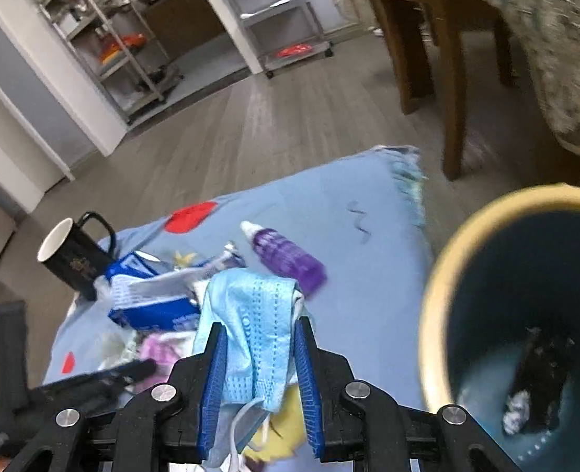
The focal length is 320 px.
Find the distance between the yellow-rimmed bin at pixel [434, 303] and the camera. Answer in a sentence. Seen from the camera, the yellow-rimmed bin at pixel [434, 303] lies at a depth of 8.1 inches.
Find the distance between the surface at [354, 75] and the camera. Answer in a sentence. Seen from the camera, the surface at [354, 75] lies at a depth of 43.3 inches.
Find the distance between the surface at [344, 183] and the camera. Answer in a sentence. Seen from the camera, the surface at [344, 183] lies at a depth of 14.3 inches.
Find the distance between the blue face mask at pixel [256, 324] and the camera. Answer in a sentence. Seen from the camera, the blue face mask at pixel [256, 324] lies at a depth of 5.1 inches.
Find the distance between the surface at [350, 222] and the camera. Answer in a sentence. Seen from the camera, the surface at [350, 222] lies at a depth of 12.6 inches.
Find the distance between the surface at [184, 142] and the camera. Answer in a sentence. Seen from the camera, the surface at [184, 142] lies at a depth of 52.7 inches.
